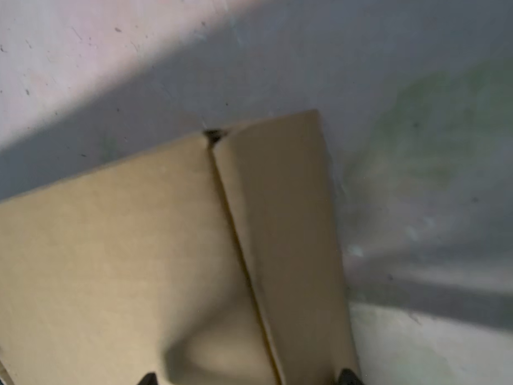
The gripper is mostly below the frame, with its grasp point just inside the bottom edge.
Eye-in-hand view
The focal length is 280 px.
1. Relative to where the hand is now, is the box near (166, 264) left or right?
Left.
